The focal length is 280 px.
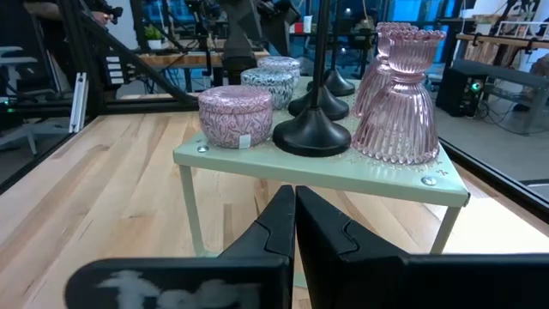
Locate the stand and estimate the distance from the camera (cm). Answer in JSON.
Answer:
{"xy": [326, 163], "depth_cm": 21.2}

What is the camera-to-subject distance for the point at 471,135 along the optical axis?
8.751 ft

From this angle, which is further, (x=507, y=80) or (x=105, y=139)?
(x=507, y=80)

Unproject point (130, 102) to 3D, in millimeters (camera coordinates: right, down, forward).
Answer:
(-376, -137, 734)

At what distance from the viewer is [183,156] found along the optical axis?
0.751ft

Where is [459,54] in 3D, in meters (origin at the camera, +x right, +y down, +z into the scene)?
(2.324, -1.254, 3.481)

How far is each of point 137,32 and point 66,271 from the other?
1.802m

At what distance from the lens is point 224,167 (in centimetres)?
22.2

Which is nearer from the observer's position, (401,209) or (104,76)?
(401,209)

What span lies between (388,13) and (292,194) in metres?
5.094

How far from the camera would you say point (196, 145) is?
0.237 m

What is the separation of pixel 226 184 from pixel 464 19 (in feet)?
14.163

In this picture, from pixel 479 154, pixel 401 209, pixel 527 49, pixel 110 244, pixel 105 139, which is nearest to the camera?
pixel 110 244

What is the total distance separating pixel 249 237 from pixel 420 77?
0.635 ft

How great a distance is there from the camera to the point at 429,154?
213 millimetres

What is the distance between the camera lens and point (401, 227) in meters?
0.347

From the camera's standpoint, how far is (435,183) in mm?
190

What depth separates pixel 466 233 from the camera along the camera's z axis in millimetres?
335
